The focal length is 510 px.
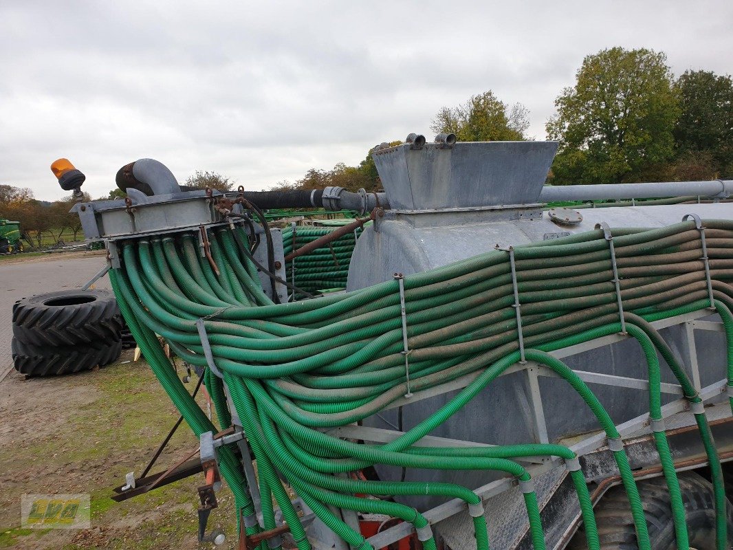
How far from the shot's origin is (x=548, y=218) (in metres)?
3.33

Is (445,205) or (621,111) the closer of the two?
(445,205)

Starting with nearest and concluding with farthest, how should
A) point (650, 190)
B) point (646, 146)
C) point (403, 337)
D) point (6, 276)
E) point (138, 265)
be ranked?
point (403, 337) → point (138, 265) → point (650, 190) → point (6, 276) → point (646, 146)

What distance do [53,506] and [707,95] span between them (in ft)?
131

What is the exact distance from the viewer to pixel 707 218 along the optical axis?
383 cm

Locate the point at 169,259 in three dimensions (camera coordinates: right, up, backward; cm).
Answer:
(-103, 8, -267)

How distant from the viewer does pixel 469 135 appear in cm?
3108

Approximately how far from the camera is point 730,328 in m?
2.76

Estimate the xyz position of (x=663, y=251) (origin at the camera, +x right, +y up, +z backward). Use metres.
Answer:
(1.57, 0.13, -2.70)

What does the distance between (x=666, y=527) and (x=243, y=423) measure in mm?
2267

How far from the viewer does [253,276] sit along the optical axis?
3.01m

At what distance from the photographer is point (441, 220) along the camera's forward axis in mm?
2992

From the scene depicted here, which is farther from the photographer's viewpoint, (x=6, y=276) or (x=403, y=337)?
(x=6, y=276)

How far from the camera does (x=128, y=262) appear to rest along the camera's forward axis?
2.66 metres

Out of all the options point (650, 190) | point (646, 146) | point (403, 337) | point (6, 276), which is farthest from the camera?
point (646, 146)

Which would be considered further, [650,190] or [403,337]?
[650,190]

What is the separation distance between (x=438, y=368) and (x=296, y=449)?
2.20ft

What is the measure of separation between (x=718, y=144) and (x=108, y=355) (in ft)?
118

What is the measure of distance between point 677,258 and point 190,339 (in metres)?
2.49

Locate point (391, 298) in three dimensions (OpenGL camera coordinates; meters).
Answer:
(0.10, -0.10, -2.12)

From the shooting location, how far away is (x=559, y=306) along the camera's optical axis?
7.82 ft

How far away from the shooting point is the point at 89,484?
15.5 ft

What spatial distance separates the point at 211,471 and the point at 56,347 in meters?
6.85
